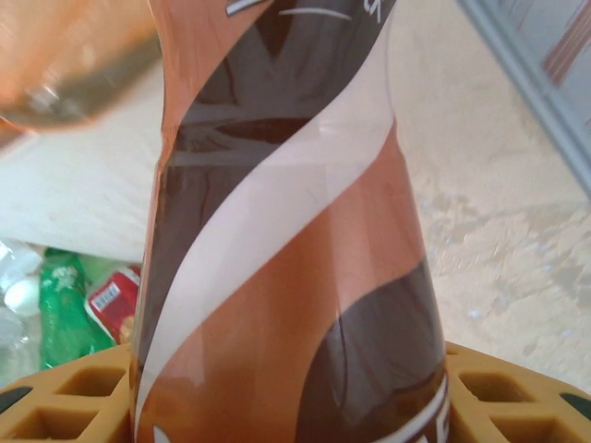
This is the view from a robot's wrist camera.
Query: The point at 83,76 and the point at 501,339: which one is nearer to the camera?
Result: The point at 83,76.
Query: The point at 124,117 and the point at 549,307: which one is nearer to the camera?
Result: The point at 124,117.
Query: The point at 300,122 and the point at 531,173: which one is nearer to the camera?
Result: The point at 300,122.
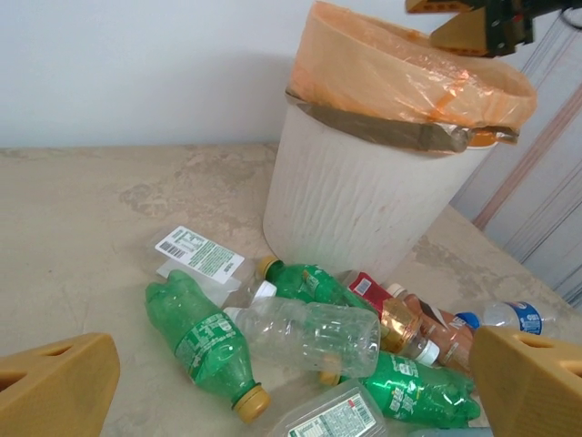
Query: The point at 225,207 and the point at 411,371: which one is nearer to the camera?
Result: The point at 411,371.
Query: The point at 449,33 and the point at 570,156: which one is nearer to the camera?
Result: The point at 449,33.
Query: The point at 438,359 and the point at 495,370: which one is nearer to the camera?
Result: The point at 495,370.
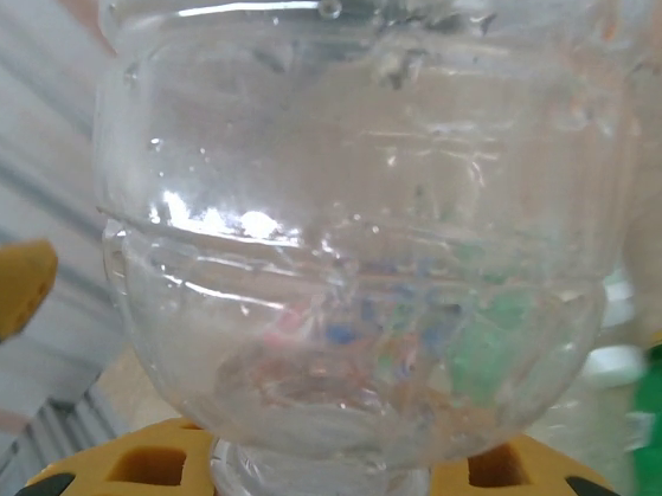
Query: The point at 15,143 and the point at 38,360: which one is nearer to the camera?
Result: The point at 15,143.
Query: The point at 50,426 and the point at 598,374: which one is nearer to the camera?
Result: The point at 598,374.
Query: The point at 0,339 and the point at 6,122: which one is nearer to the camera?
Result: The point at 0,339.
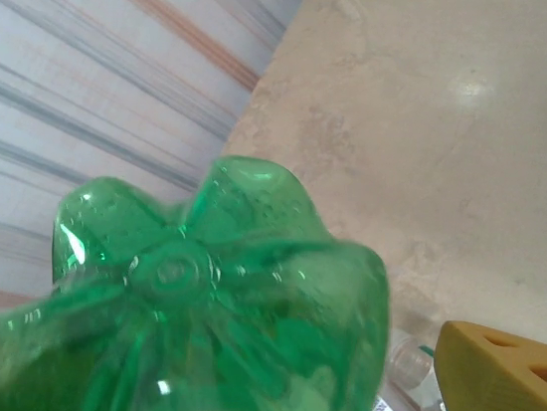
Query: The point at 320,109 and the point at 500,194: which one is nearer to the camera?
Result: The point at 500,194.
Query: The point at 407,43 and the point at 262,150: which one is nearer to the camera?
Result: The point at 407,43.
